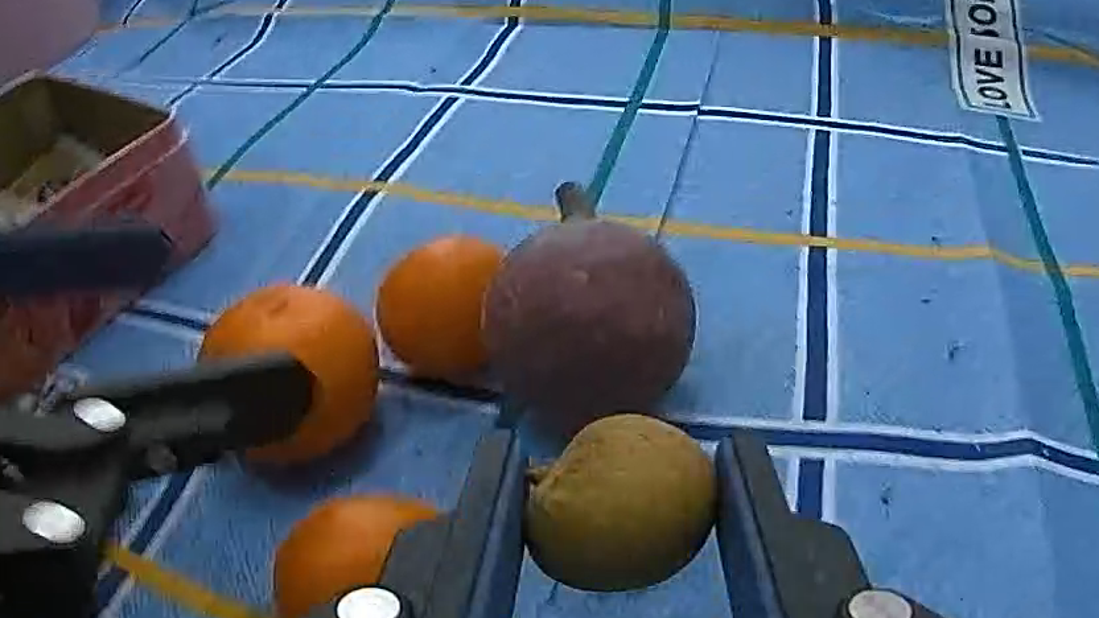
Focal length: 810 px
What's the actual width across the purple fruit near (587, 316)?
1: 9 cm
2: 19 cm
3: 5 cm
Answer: 3: 5 cm
